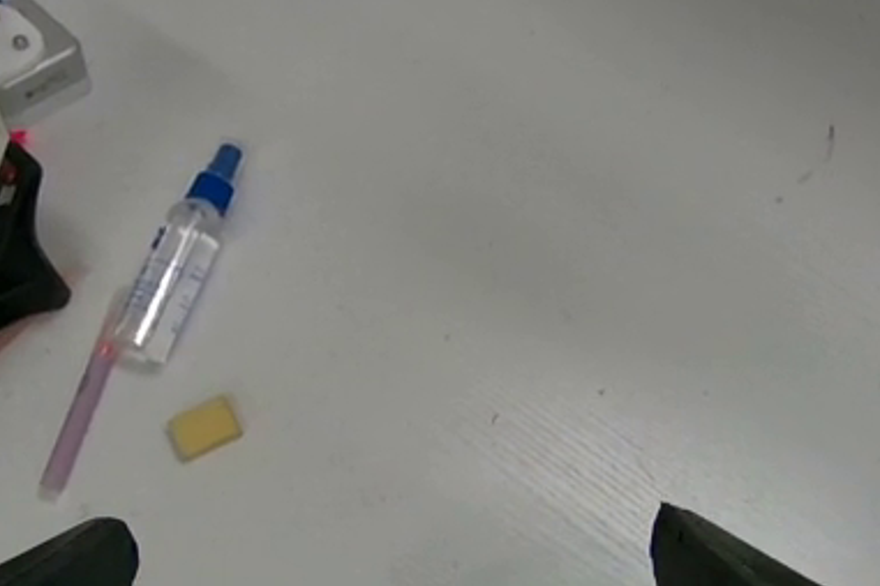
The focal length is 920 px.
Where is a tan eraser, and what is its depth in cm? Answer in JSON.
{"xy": [204, 427], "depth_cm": 47.4}
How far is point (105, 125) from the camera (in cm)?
52.9
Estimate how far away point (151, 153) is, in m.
0.525
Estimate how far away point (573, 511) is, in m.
0.472
